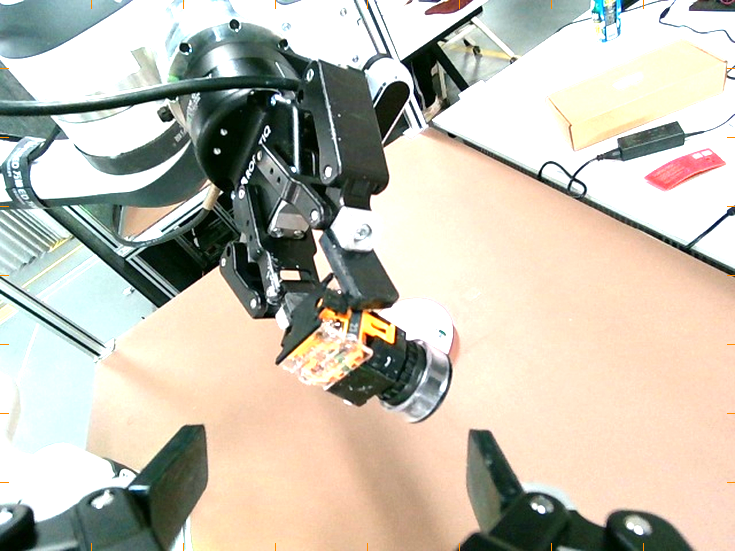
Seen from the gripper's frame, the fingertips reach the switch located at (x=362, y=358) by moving 0 in to the right, 0 in up and 3 in forward.
